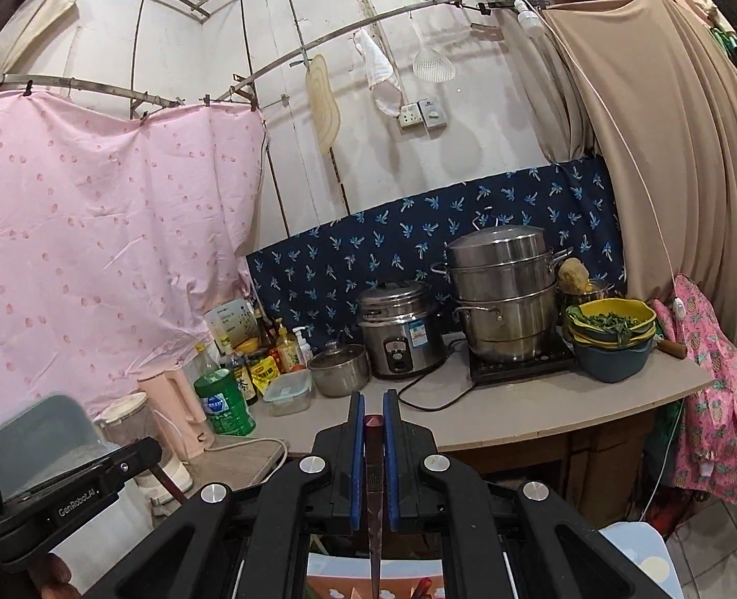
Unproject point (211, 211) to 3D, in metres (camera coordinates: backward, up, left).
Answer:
(-1.044, 0.330, 0.574)

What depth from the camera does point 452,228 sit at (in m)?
1.039

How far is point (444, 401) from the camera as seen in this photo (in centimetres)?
73.8

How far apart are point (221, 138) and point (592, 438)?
158.5 centimetres

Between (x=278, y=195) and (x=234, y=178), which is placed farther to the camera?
(x=278, y=195)

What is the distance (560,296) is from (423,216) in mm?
520

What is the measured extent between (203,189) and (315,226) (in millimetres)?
485

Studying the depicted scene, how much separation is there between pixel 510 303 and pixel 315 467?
712 millimetres

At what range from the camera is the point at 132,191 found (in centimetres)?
77.3

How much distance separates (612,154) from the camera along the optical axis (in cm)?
70.8

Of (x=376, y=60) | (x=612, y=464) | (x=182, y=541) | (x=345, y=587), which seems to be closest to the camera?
(x=182, y=541)

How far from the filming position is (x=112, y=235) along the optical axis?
68.6cm

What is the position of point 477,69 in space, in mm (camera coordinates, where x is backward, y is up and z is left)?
(-975, 927, -424)

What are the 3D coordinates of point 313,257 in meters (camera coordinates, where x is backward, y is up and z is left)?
(-1.209, 0.161, 0.212)

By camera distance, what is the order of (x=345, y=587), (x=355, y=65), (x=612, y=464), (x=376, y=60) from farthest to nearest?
(x=355, y=65) → (x=376, y=60) → (x=612, y=464) → (x=345, y=587)

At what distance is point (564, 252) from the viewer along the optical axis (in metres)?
0.826

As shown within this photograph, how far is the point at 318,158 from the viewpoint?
47.92 inches

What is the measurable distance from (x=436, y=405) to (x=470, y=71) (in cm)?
122.1

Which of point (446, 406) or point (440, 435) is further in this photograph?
point (446, 406)

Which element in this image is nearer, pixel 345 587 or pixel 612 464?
pixel 345 587

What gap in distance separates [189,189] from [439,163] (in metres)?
0.920

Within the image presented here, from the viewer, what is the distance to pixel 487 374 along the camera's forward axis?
2.437ft

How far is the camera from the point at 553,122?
876 mm
